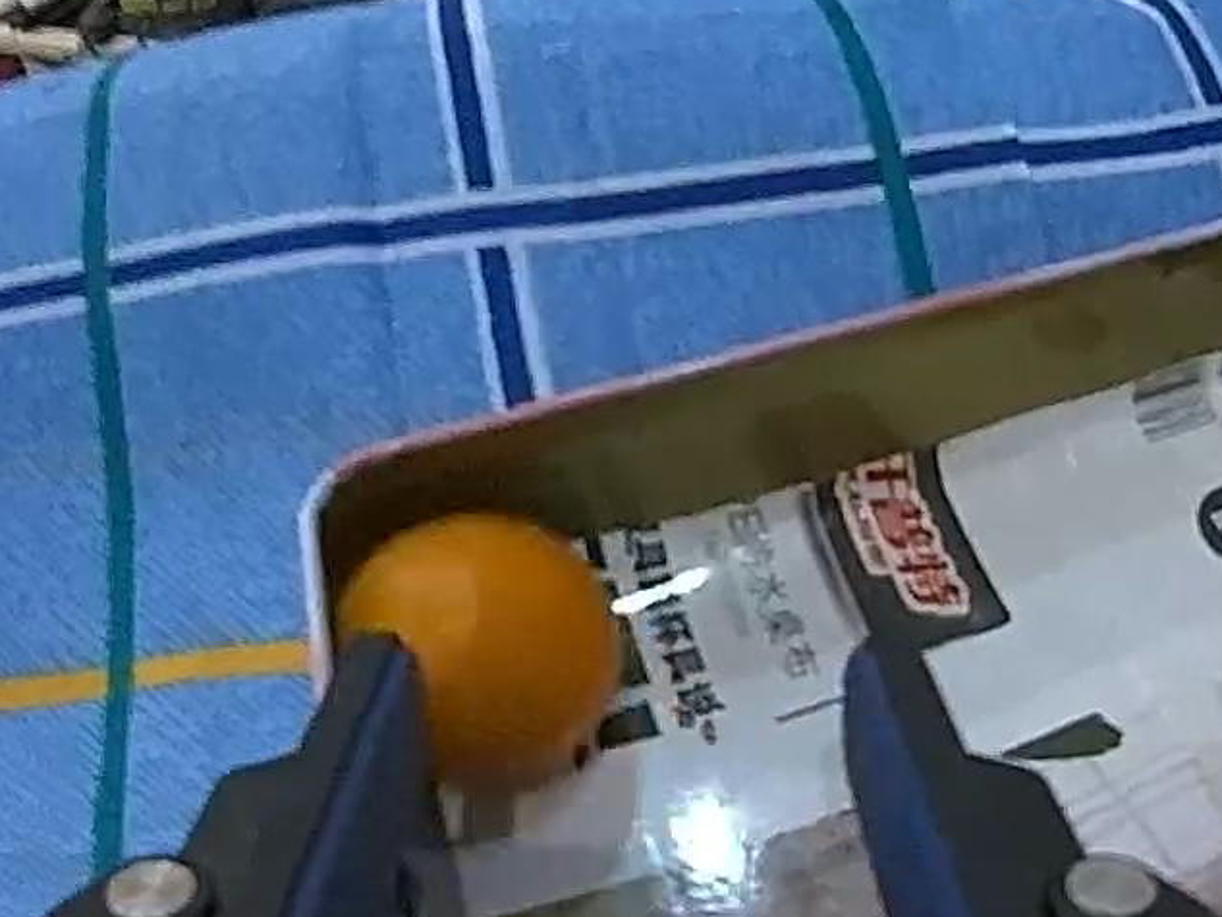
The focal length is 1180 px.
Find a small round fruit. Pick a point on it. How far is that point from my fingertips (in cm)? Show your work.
Where the fingertips would meet: at (626, 676), depth ≈ 13.1 cm
Small round fruit: at (506, 618), depth ≈ 14.3 cm
Ahead = object depth - fingertip depth = 14.3 - 13.1 = 1.2 cm
Right of the fingertips ≈ -1.5 cm
Down from the fingertips ≈ -0.4 cm
Total distance = √(ahead² + right² + down²) = √(1.2² + (-1.5)² + (-0.4)²) = 2.0 cm
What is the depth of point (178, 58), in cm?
23.7
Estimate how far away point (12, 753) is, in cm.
17.5
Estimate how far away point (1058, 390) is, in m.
0.200
